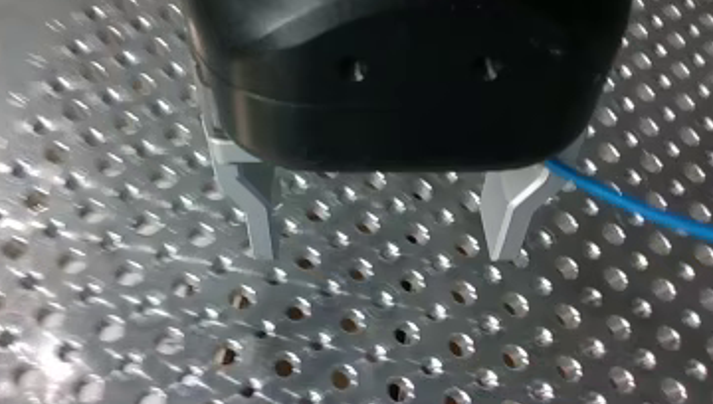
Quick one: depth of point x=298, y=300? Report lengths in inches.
8.5 inches, roughly.
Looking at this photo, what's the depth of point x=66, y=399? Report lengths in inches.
The camera is 7.5 inches from point x=66, y=399.
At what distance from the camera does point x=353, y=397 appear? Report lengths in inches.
Its depth is about 8.1 inches.
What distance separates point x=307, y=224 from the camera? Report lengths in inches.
Close to 9.1 inches.
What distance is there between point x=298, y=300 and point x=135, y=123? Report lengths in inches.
About 3.8 inches apart.
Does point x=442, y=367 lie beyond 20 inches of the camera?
no
